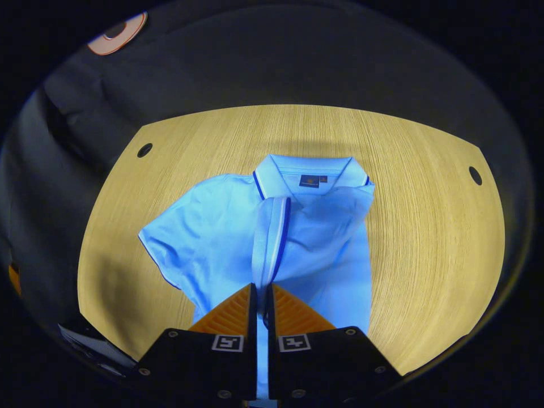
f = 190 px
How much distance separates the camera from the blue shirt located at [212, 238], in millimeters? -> ~252mm
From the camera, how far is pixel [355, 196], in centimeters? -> ~22.8cm
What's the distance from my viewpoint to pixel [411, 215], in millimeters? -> ~223mm
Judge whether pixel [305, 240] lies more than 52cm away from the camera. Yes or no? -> No
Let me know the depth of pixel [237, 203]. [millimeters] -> ~268mm
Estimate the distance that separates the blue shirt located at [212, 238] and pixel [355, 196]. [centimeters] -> ~21.5cm
